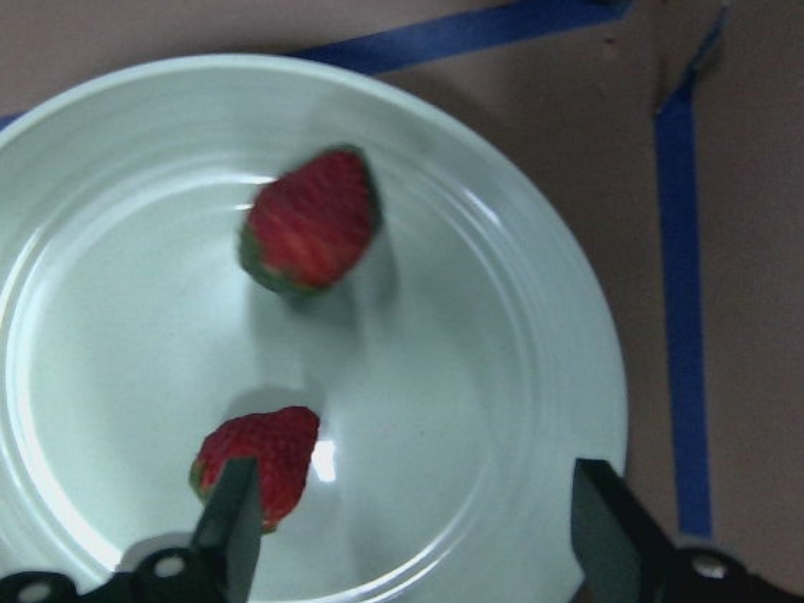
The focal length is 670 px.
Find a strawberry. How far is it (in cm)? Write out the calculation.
Pixel: (279, 437)
Endpoints: (211, 433), (305, 479)
Span in the image = √((305 - 211)² + (479 - 433)²) = 105 px
Actual span ≈ 2.9 cm
Depth = focal length × actual span / span in the image = 670 × 2.9 / 105 = 18.5 cm
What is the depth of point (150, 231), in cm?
18.3
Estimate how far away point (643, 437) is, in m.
0.202
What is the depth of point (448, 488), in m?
0.201
